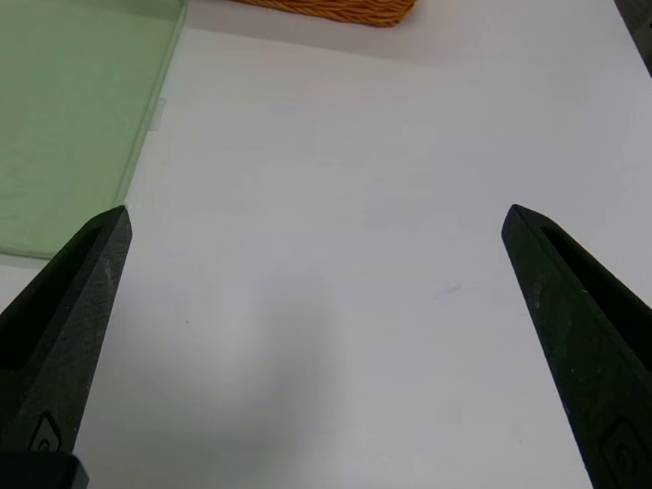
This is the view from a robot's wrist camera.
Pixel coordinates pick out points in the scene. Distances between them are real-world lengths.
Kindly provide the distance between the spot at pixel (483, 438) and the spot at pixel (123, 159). ~25.6 cm
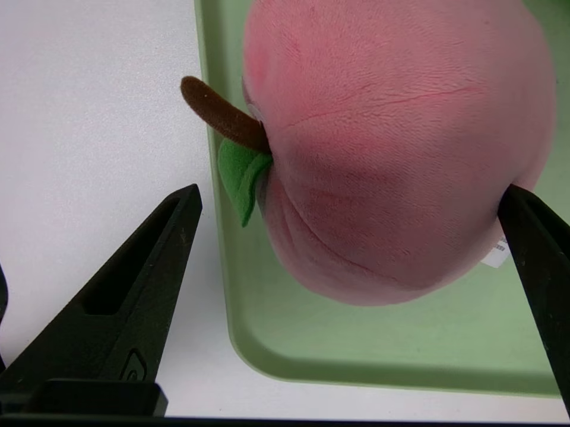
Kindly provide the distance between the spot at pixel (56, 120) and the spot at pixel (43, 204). ~5.0 cm
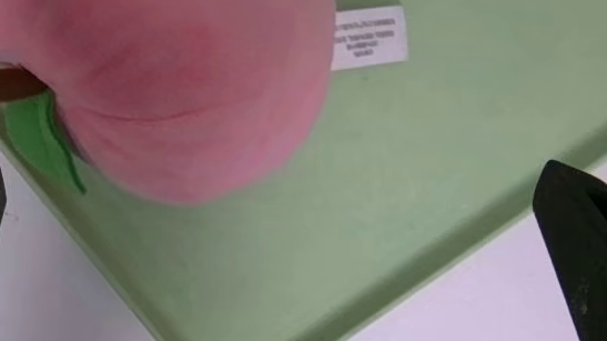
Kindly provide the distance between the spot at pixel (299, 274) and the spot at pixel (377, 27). ~10.1 cm
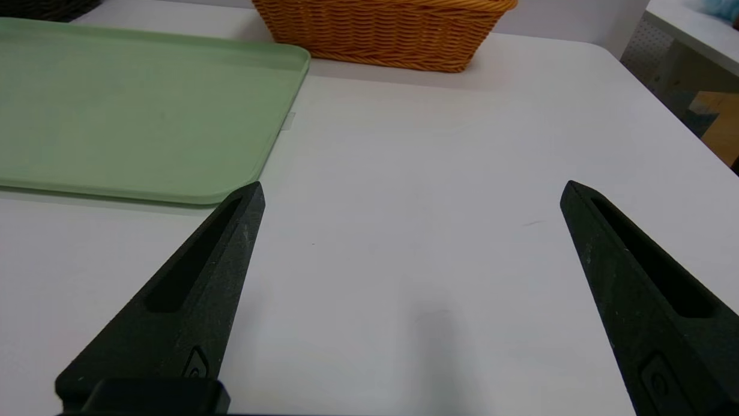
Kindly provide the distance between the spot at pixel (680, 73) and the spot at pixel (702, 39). ~18.7 cm
